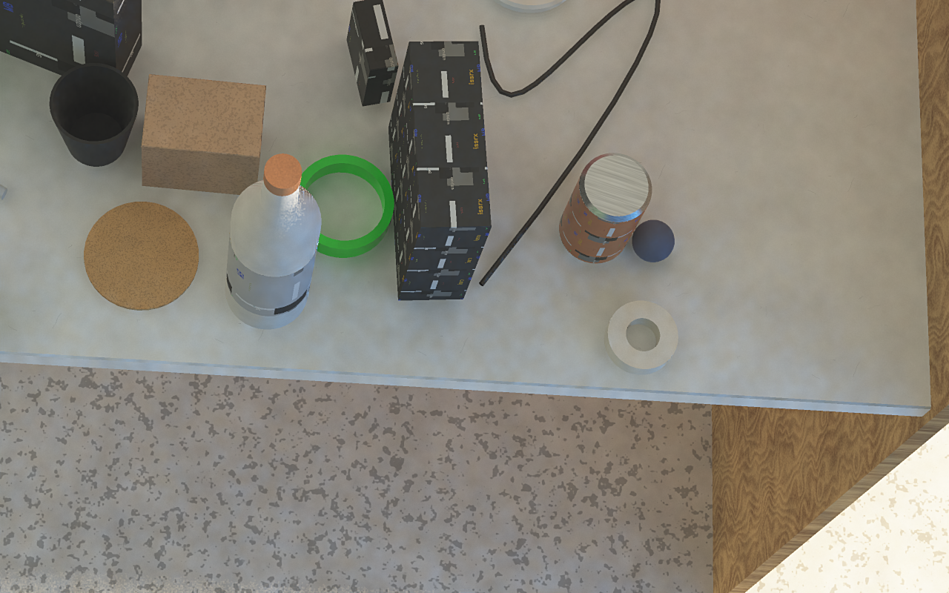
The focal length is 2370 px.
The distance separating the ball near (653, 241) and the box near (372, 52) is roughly 0.31 m.
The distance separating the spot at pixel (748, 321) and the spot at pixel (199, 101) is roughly 0.55 m.
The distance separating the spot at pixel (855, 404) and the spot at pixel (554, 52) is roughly 0.44 m.
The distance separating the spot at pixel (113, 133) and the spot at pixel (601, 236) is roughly 0.46 m.
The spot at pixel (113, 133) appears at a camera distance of 2.20 m.
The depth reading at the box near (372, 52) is 2.16 m.
